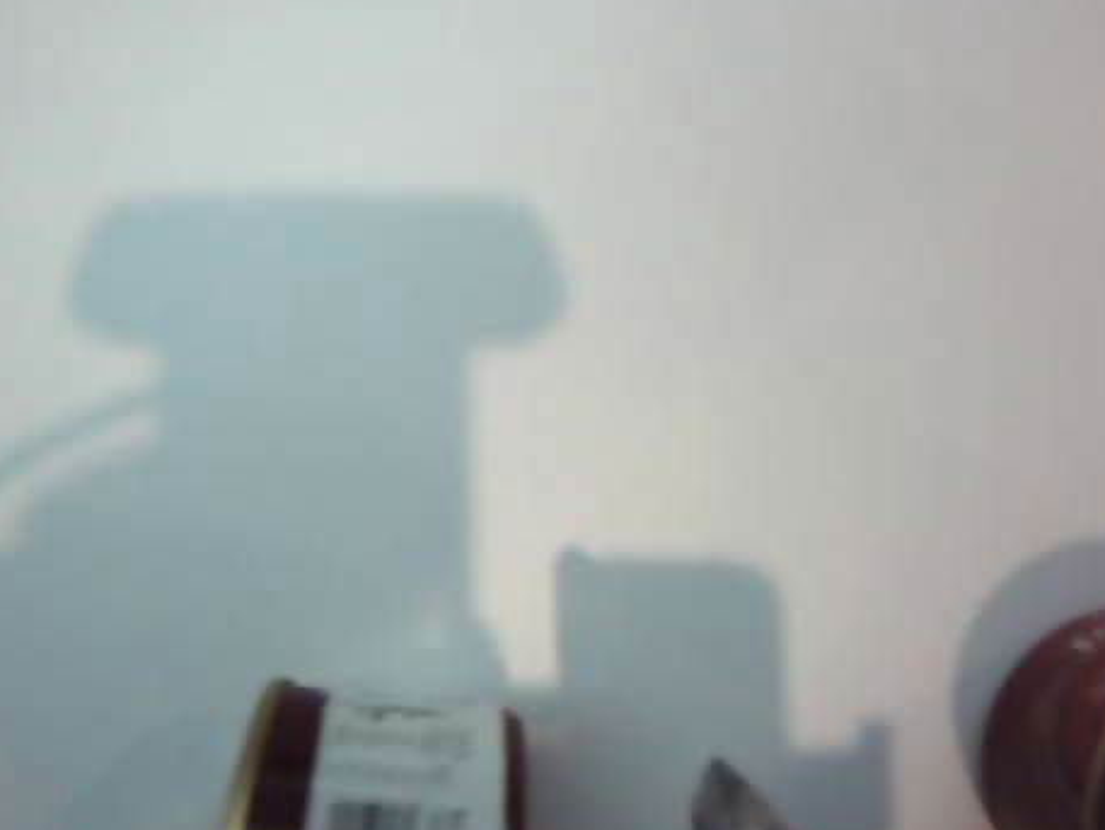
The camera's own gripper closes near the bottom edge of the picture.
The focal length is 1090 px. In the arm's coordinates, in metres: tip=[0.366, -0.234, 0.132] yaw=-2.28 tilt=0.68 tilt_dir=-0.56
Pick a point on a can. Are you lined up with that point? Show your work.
Can: pixel (378, 807)
Where the gripper would land if lowered straight down: (391, 713)
Offset right in the image ≈ 0.000 m
Offset up in the image ≈ -0.009 m
Image right, in the arm's axes = (cos(yaw), sin(yaw)) = (cos(-2.28), sin(-2.28)) = (-0.651, -0.759)
Image up, in the arm's axes = (-sin(yaw), cos(yaw)) = (0.759, -0.651)
Move = offset right × image right + offset up × image up = 0.000 × (-0.651, -0.759) + (-0.009) × (0.759, -0.651) = (-0.007, 0.006) m
Goal = tip + move = (0.366, -0.234) + (-0.007, 0.006) = (0.359, -0.228) m
Length of the move = √((-0.007)² + 0.006²) = 0.009 m
Lined up (within 0.02 m)? 0.009 < 0.02, so yes
